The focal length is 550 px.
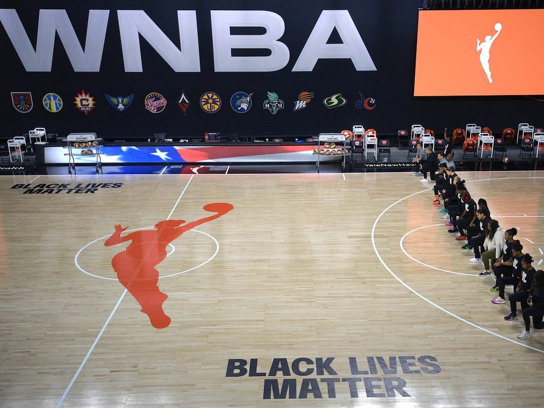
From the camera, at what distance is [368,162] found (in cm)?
1984

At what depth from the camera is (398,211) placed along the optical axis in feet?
47.7

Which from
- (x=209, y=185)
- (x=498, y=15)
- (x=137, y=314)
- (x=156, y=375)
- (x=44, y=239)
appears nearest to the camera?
(x=156, y=375)

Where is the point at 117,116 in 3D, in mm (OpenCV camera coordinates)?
(-6317, -3565, 22297)

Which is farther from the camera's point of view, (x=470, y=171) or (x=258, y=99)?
(x=258, y=99)

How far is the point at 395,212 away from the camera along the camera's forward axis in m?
14.5

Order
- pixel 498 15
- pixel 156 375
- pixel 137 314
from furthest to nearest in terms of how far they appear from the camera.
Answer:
pixel 498 15, pixel 137 314, pixel 156 375

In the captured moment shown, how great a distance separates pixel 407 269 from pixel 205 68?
1372cm

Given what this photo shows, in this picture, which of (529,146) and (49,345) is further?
(529,146)

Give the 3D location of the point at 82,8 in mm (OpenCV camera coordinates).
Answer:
(-7335, -7540, 21109)

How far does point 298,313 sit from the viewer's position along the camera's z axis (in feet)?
31.3

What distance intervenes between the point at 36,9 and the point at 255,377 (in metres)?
18.8

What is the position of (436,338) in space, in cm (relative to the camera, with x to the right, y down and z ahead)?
(263, 214, 872)

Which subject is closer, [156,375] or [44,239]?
[156,375]

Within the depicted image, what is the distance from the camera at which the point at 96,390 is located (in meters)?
7.62

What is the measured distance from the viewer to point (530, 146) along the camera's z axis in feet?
64.3

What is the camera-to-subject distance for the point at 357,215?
47.0 feet

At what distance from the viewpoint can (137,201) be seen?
51.3 feet

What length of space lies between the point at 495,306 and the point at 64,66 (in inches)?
733

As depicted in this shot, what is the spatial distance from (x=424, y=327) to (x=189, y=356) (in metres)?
3.84

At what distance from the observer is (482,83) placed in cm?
2156

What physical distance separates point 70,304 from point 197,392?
362cm

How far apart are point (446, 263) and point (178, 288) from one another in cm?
551
